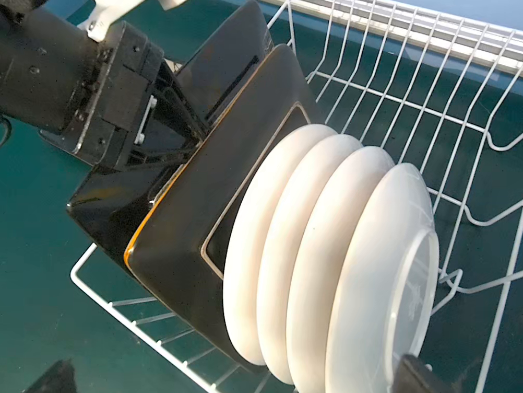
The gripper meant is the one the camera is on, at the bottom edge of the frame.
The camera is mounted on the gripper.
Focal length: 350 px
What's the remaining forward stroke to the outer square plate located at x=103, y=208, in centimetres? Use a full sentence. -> The approach depth from the fingertips to the outer square plate located at x=103, y=208 is about 13.2 centimetres.
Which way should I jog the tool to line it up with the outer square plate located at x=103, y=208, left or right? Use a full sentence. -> Measured against the claw, the outer square plate located at x=103, y=208 lies left.
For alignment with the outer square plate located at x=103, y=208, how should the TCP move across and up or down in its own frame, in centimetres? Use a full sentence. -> To line the gripper up with the outer square plate located at x=103, y=208 in its own frame, it should move 7.7 centimetres left and 3.2 centimetres down.
